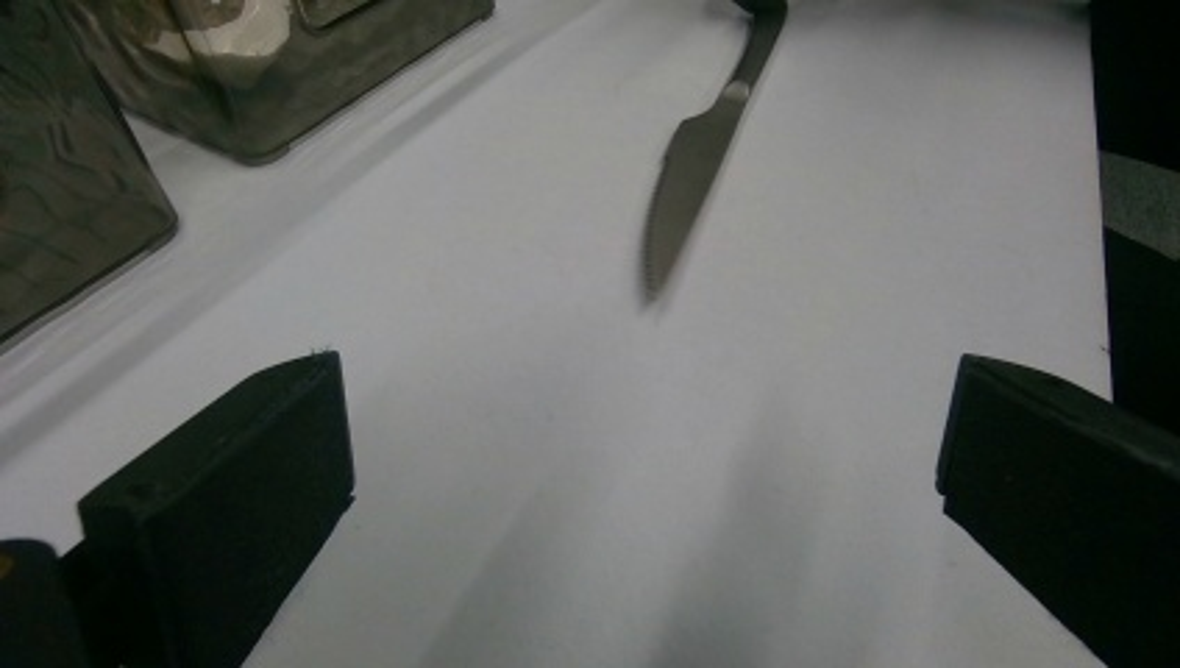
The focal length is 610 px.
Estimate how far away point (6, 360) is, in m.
0.153
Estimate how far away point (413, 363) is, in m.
0.162
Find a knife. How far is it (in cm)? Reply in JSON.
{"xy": [691, 179], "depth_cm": 22.0}
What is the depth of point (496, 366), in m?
0.163
